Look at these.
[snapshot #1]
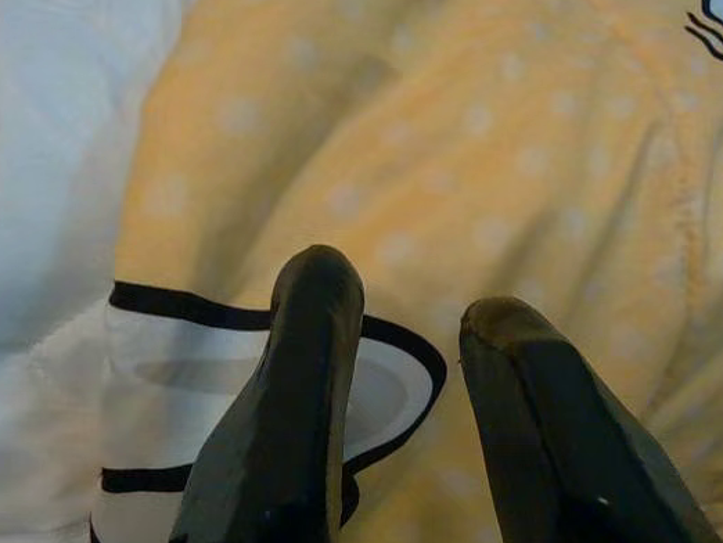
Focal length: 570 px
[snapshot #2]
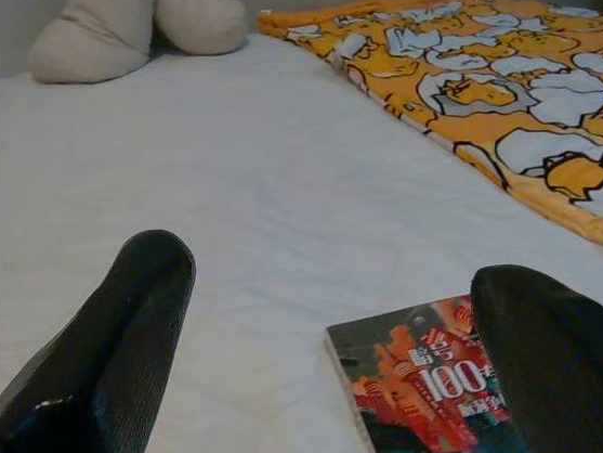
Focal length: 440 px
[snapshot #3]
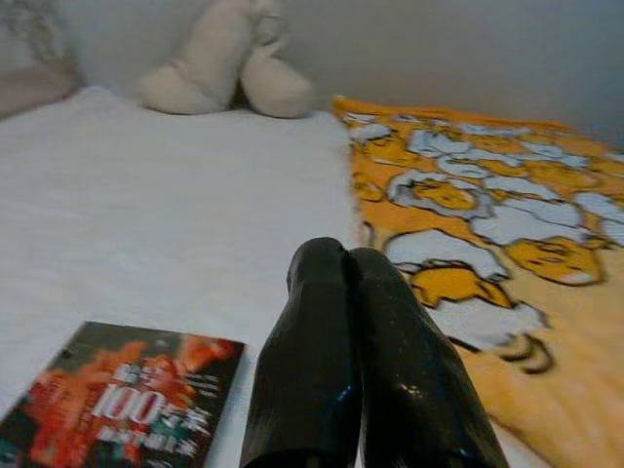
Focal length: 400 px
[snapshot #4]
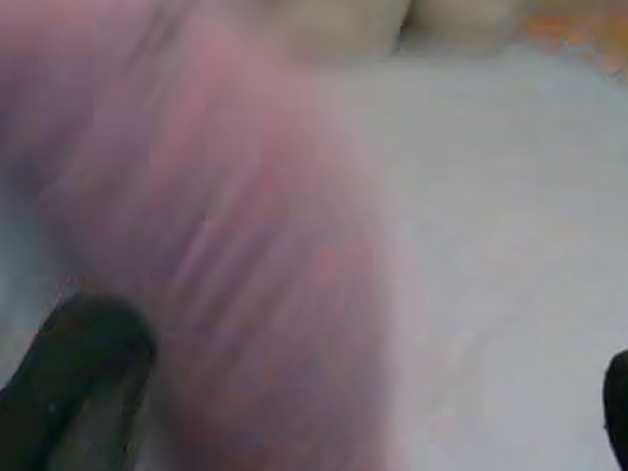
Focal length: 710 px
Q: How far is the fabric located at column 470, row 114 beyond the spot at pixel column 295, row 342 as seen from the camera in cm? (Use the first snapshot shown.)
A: ~10 cm
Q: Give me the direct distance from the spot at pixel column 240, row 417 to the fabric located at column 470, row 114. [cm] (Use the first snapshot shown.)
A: ~13 cm
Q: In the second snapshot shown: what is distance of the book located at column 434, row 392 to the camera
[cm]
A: ~31 cm
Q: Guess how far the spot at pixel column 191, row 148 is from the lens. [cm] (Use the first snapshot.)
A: ~15 cm
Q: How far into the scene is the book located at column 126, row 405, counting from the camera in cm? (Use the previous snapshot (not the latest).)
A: ~28 cm
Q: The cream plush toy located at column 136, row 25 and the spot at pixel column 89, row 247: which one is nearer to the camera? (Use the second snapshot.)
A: the spot at pixel column 89, row 247
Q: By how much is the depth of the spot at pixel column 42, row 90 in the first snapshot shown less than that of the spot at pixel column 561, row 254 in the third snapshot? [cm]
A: 33 cm
